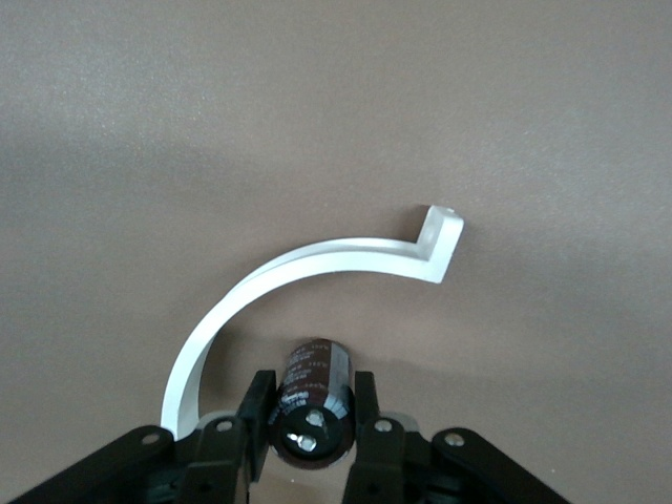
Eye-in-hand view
<question>real length of the capacitor?
1: 0.3 in 2: 1.9 in 3: 0.6 in 4: 1.0 in</question>
<answer>2</answer>
<question>How much jaw opening does the capacitor require?
1: 3.6 in 2: 1.0 in 3: 1.9 in 4: 6.9 in</question>
<answer>2</answer>
<question>Find the distance between the white curved clip and the camera.
1: 11.0 in 2: 5.7 in</question>
<answer>2</answer>
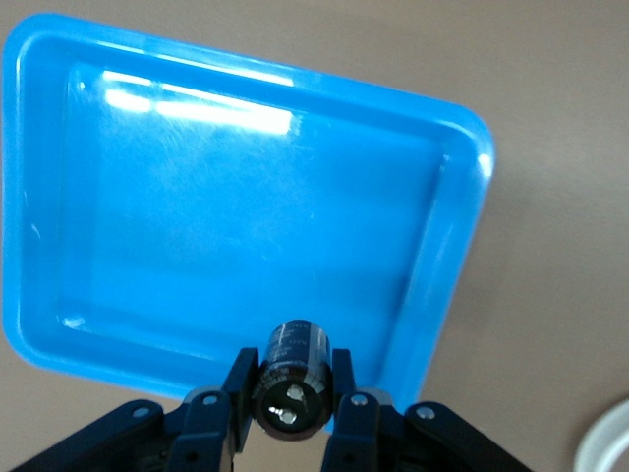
<question>Find the distance between the capacitor and the camera.
1: 3.1 in 2: 8.5 in 3: 5.1 in</question>
<answer>3</answer>
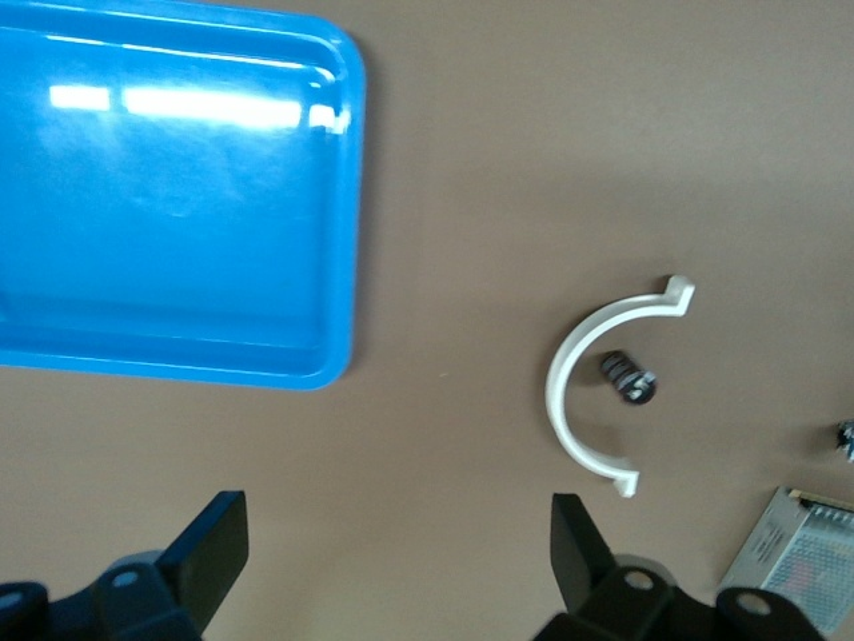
<question>Find the distance between the capacitor at <630, 379> and the camera.
1: 68.0 in 2: 32.5 in 3: 15.5 in</question>
<answer>3</answer>
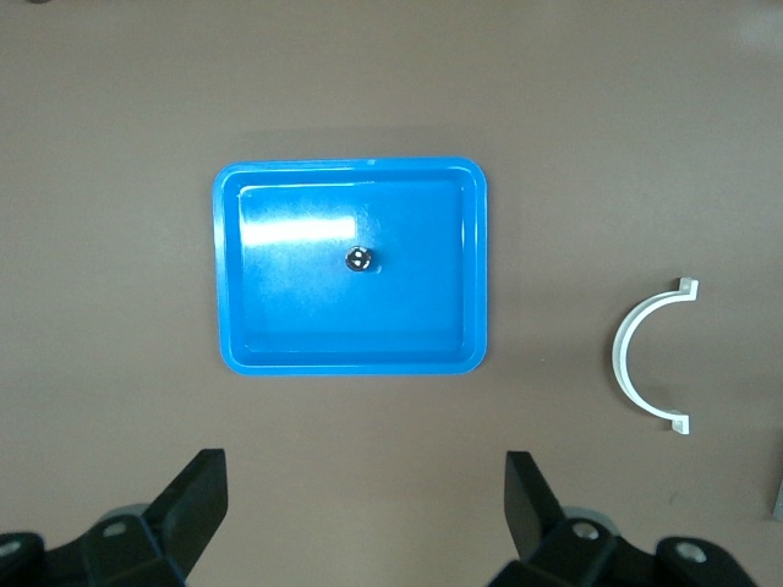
<question>Find the distance between the blue tray and the camera.
1: 11.4 in 2: 22.0 in</question>
<answer>2</answer>
